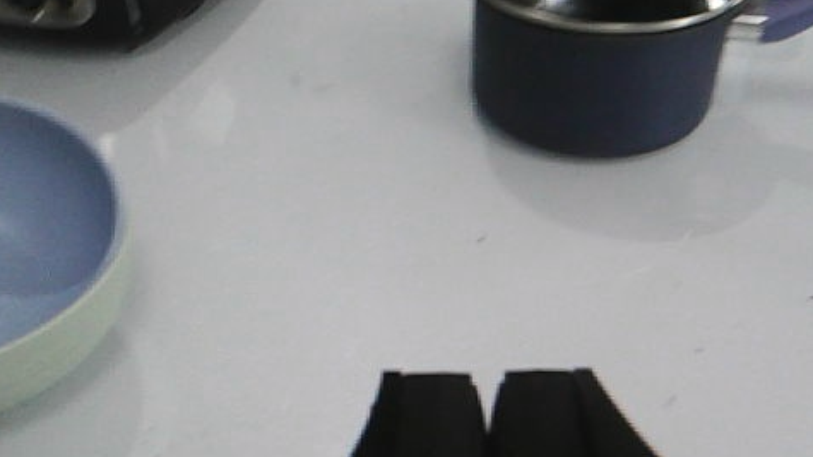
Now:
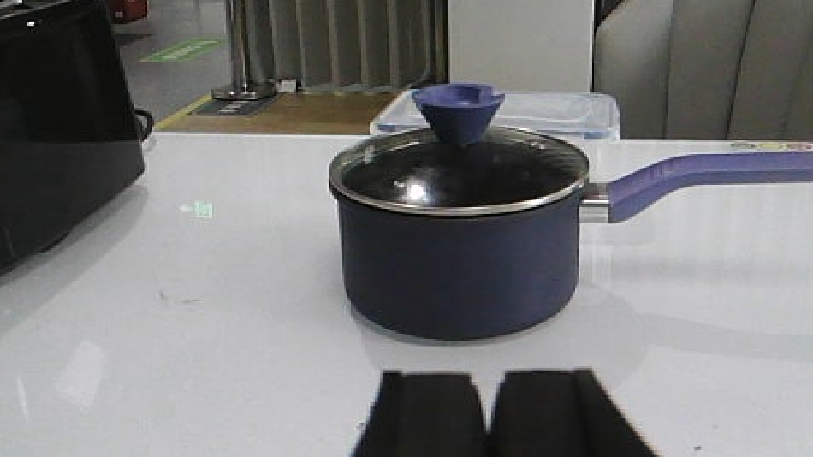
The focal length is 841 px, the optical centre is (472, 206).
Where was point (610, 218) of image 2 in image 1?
[762, 38]
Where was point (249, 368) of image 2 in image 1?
[377, 166]
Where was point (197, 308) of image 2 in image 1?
[328, 96]
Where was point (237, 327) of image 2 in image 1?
[366, 120]
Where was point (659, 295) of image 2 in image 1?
[800, 124]
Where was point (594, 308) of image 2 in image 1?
[728, 134]
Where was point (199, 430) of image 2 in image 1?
[332, 225]
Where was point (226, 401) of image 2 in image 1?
[357, 198]
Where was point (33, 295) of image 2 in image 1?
[174, 65]
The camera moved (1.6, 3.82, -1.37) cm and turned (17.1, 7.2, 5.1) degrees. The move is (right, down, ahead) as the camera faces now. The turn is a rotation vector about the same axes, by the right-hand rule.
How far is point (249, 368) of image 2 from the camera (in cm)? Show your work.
Same point in image 1: (377, 166)
Lens distortion: small
With the camera's turn undone = (377, 166) rotated by (-17.1, -7.2, -5.1) degrees = (270, 438)
Shift in y = 438 − 368 = 70 px
Pixels from centre = 438 − 206 = 232 px
Depth = (focal length × move down − pixels from centre × move ahead) / shift = (841 × 3.82 − 232 × (-1.37)) / 70 = (3212.62 − (-317.84)) / 70 = 3530.46 / 70 = 50.4 cm
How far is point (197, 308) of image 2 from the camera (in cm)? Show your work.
Same point in image 1: (328, 96)
Lens distortion: small
With the camera's turn undone = (328, 96) rotated by (-17.1, -7.2, -5.1) degrees = (216, 368)
Shift in y = 368 − 308 = 60 px
Pixels from centre = 368 − 206 = 162 px
Depth = (focal length × move down − pixels from centre × move ahead) / shift = (841 × 3.82 − 162 × (-1.37)) / 60 = (3212.62 − (-221.94)) / 60 = 3434.56 / 60 = 57.2 cm
